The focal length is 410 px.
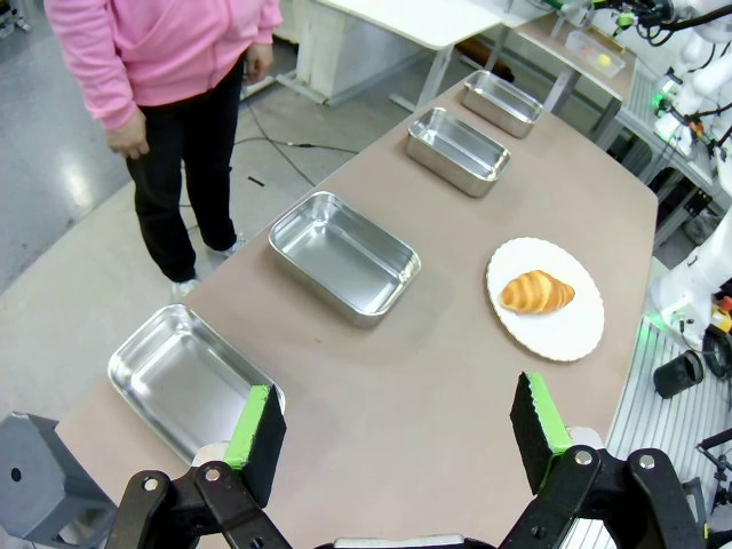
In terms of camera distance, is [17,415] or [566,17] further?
[566,17]

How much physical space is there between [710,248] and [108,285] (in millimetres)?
1893

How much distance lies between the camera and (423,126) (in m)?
0.76

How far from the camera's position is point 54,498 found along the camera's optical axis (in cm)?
62.5

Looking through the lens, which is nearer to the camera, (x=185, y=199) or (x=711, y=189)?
(x=711, y=189)

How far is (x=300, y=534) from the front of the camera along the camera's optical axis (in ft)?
1.28

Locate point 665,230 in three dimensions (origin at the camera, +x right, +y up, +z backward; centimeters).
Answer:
(132.2, 22.2, -149.3)

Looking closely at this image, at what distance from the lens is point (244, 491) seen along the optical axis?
8.7 cm

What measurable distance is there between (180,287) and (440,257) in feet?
3.69

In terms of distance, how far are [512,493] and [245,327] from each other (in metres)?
0.40

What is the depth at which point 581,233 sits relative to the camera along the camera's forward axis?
2.421ft

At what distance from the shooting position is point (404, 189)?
0.69 meters

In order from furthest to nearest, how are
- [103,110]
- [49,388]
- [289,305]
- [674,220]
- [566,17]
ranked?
1. [566,17]
2. [674,220]
3. [49,388]
4. [103,110]
5. [289,305]

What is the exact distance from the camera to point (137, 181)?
939 mm

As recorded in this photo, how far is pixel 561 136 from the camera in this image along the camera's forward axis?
0.91 m

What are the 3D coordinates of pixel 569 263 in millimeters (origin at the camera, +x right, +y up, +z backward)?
(355, 30, -667)

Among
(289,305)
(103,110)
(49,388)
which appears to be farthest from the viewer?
(49,388)

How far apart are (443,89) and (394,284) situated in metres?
2.29

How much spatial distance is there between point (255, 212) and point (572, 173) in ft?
4.20

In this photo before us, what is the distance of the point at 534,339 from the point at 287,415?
36.6 centimetres

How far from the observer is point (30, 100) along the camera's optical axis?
5.931 ft

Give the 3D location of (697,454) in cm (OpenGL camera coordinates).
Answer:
(78.7, -41.4, -69.5)

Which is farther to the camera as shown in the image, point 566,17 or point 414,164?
point 566,17
